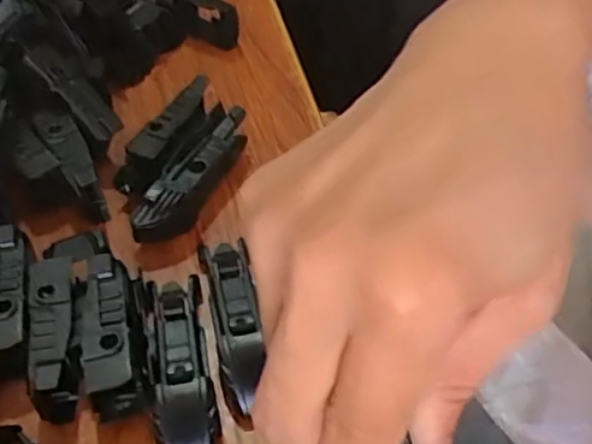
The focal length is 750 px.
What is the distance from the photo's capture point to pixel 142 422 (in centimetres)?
24.0

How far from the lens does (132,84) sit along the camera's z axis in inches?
14.16

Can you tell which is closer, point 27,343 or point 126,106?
point 27,343

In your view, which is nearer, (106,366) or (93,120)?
(106,366)

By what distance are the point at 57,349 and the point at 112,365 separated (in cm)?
2.1

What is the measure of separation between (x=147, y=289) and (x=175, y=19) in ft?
0.519

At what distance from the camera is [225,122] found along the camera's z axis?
1.034 feet

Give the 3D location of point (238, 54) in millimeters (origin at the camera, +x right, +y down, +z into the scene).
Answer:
(-29, -84, 377)

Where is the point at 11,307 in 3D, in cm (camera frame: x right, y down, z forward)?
(-9.4, 2.8, 24.7)

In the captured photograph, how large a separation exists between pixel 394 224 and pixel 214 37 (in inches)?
10.00

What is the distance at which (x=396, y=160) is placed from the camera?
16.6 centimetres

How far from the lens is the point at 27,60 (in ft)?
1.028

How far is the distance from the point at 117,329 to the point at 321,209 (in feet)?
0.340

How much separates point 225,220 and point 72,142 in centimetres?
7.0

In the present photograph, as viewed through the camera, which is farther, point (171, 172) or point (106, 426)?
point (171, 172)

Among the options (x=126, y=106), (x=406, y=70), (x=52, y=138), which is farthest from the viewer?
(x=126, y=106)

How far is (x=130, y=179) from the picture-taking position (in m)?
0.304

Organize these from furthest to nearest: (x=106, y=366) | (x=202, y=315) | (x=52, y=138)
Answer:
(x=52, y=138), (x=202, y=315), (x=106, y=366)

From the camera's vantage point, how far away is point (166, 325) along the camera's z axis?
25.6 centimetres

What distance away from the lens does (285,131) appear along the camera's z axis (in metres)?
0.343

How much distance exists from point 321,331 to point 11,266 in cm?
14.2

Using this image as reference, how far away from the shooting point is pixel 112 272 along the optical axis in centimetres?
25.6

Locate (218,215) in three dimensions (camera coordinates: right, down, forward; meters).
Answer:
(-0.032, -0.002, 0.305)
